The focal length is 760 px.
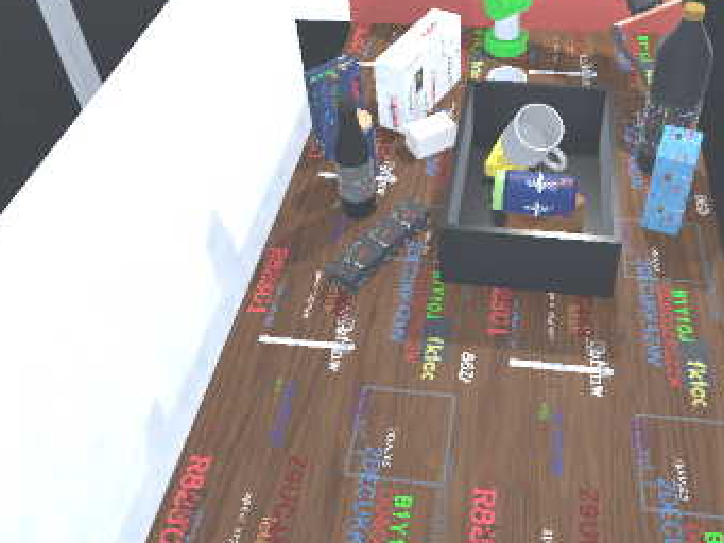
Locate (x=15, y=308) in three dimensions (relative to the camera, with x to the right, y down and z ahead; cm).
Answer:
(-38.8, 3.8, 90.6)

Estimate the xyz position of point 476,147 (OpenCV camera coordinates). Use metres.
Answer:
(0.213, -0.230, 1.375)

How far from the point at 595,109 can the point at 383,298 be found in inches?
20.54

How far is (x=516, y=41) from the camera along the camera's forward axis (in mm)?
1545

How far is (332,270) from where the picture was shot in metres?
1.165

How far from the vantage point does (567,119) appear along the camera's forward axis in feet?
4.370

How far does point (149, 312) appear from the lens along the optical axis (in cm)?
122.3

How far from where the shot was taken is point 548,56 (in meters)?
1.559

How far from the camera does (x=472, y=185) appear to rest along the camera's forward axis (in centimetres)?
130.8

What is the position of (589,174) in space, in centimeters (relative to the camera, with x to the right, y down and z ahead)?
(40.1, -16.9, 129.8)

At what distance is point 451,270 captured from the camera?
1.149 meters

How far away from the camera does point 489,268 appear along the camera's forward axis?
3.700 ft

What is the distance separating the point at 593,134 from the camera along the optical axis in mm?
1344

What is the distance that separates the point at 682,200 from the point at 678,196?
0.010 m
